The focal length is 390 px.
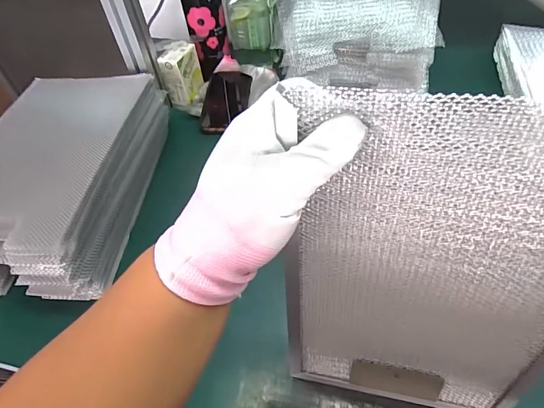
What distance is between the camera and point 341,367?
1.301 feet

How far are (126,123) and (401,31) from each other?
0.410 m

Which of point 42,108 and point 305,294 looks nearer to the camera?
point 305,294

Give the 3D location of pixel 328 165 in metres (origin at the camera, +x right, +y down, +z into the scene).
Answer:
(0.029, -0.020, 0.194)

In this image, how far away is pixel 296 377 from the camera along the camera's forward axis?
42.6cm

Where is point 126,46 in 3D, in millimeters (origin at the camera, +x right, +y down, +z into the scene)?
(-242, -263, 639)

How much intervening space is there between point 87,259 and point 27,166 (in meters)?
0.256

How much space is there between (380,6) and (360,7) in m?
0.028

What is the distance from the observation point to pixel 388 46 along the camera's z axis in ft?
1.632

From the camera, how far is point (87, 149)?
702mm

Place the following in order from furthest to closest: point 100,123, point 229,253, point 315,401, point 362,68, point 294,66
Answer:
point 100,123
point 362,68
point 294,66
point 315,401
point 229,253

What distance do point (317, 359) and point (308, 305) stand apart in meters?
0.101

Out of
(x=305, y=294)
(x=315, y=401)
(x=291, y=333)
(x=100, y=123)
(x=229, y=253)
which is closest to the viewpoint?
(x=229, y=253)

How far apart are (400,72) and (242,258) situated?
0.443 m

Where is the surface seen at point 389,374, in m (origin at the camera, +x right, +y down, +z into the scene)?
(0.116, 0.168, 0.385)

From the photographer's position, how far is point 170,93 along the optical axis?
72.8cm

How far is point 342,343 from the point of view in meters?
0.365

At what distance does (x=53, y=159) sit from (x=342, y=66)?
0.504 m

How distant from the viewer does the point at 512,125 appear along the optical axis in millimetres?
213

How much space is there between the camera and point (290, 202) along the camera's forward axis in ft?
0.636

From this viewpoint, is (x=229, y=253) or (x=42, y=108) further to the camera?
(x=42, y=108)

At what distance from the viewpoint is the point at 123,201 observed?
1.804 ft

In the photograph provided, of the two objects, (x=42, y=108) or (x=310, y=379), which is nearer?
(x=310, y=379)
